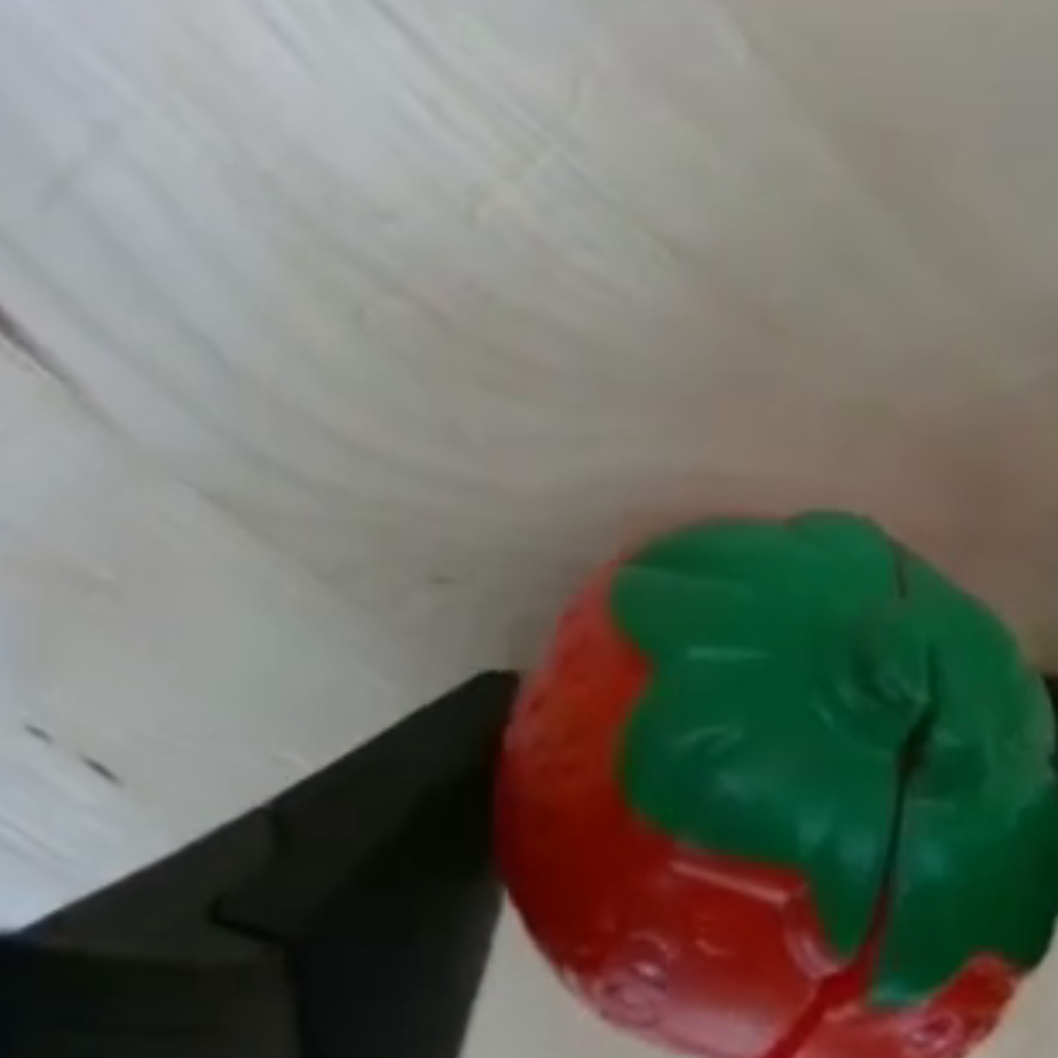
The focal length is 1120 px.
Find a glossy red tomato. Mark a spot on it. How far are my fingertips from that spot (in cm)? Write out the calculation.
Where the fingertips would meet: at (786, 724), depth ~ 11.0 cm
Glossy red tomato: at (774, 802), depth ~ 7.1 cm
Forward = object depth - fingertip depth = 7.1 - 11.0 = -3.9 cm
Right of the fingertips ~ -0.4 cm
Down from the fingertips ~ -0.2 cm
Straight-line distance = sqrt(forward**2 + right**2 + down**2) = sqrt((-3.9)**2 + (-0.4)**2 + (-0.2)**2) = 3.9 cm
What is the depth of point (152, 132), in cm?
8.5
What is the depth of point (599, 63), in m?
0.083
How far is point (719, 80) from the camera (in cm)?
8.3
